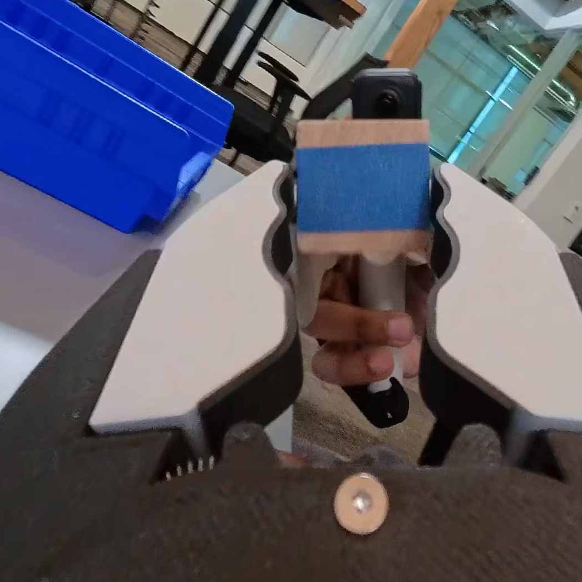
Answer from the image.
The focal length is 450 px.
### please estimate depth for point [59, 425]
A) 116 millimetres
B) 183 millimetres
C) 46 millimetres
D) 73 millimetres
D

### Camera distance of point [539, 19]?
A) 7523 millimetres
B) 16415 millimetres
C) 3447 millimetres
C

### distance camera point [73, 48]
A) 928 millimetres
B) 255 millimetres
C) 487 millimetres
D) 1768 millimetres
C

